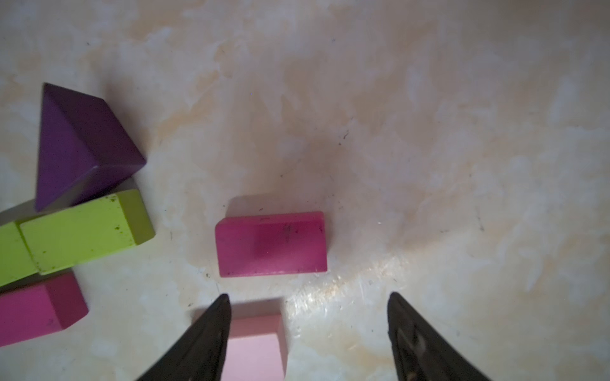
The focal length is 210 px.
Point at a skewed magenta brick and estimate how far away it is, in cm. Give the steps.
Position in the image: (276, 243)
Endpoints: (216, 248), (325, 241)
Size in the image = √((325 - 216)² + (248 - 241)²) = 109 px
Real size ≈ 6.0 cm
Depth = focal length × real size / size in the image = 210 × 6.0 / 109 = 11.6 cm
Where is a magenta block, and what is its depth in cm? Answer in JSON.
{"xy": [60, 308], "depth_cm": 12.5}
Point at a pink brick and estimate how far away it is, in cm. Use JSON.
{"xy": [257, 350], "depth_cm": 12.4}
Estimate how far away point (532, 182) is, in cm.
12.7
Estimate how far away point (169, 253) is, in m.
0.134
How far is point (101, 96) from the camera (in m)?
0.124
